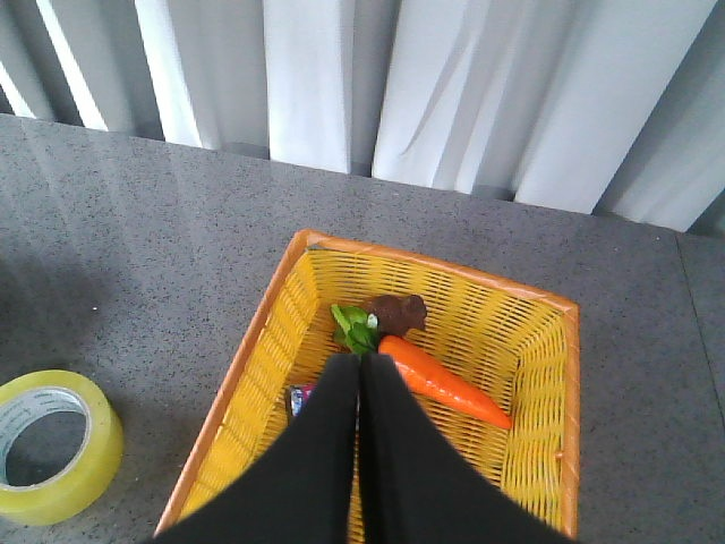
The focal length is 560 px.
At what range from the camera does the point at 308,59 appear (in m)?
0.587

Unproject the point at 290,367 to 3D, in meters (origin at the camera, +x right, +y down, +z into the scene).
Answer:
(-0.064, 0.102, 0.526)

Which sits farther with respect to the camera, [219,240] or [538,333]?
[219,240]

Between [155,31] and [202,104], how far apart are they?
4.16 inches

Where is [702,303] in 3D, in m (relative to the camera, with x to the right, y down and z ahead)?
(0.388, 0.050, 0.634)

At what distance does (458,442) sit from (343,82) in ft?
1.254

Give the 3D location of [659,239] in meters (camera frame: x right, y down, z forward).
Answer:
(0.366, -0.023, 0.685)

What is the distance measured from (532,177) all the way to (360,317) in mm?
293

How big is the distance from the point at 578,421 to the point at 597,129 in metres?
0.302

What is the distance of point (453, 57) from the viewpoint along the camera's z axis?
53.5 centimetres

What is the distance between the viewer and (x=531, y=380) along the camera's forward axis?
0.520m

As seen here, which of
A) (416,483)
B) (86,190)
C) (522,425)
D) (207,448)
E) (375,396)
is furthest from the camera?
(86,190)

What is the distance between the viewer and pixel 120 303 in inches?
22.34

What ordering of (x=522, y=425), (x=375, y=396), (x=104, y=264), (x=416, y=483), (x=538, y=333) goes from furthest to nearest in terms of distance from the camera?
(x=104, y=264) > (x=538, y=333) > (x=522, y=425) > (x=375, y=396) > (x=416, y=483)

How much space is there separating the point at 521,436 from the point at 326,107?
396 mm

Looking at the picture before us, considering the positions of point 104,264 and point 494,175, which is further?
point 494,175

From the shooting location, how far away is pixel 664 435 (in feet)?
1.751

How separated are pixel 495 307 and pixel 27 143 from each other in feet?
1.919

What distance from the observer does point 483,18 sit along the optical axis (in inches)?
19.70

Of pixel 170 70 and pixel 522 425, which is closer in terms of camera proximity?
pixel 522 425

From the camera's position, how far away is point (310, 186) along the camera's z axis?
2.245 feet

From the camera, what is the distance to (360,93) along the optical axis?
633 millimetres

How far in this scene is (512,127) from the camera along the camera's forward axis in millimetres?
637
